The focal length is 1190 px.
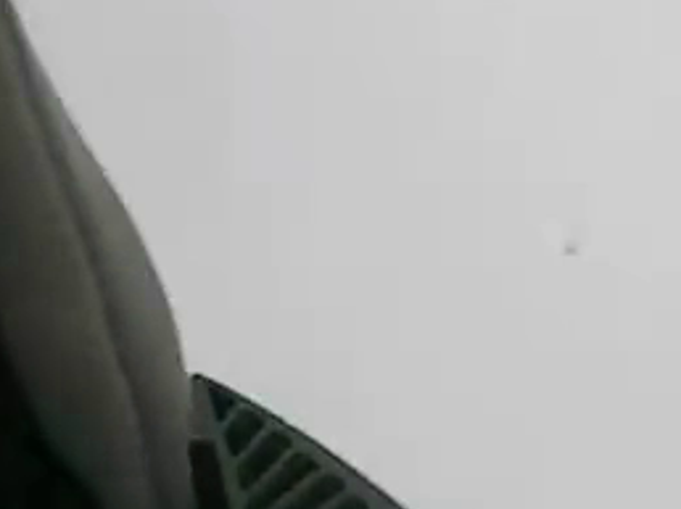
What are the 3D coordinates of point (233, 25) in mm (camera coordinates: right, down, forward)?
(-26, -55, 281)

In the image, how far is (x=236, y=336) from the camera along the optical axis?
31.4 centimetres

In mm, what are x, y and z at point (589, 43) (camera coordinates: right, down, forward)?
(56, -47, 268)

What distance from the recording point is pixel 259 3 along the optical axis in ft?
0.912

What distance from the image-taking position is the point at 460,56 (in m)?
0.274

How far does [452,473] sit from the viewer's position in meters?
0.315

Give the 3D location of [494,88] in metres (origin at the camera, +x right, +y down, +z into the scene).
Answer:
(0.035, -0.038, 0.275)

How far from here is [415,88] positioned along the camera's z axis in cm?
27.9

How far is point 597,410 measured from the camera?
0.988 ft

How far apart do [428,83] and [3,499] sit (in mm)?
188

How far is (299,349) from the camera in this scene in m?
0.312

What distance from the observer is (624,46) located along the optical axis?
0.267 meters

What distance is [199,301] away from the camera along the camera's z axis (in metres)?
0.313
